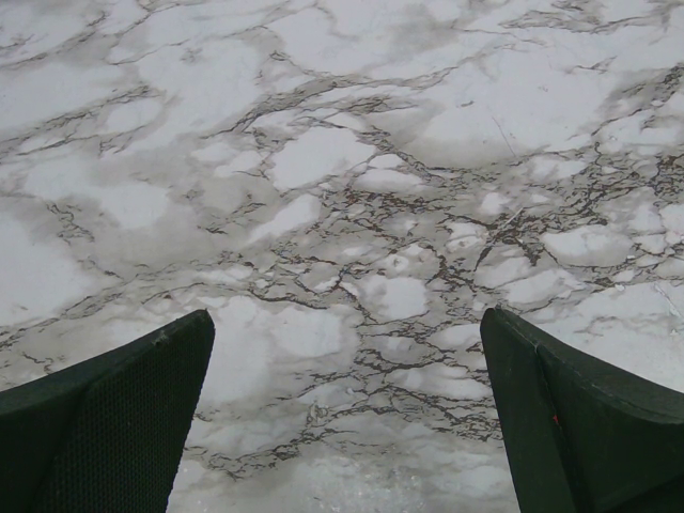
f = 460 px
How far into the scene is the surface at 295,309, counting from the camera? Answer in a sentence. The surface at 295,309 appears at a camera distance of 8.3 in.
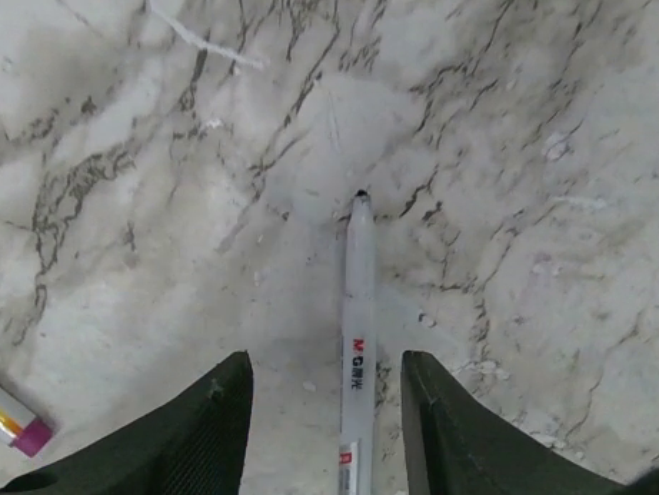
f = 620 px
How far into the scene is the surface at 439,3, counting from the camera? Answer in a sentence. The surface at 439,3 appears at a camera distance of 6.4 in.
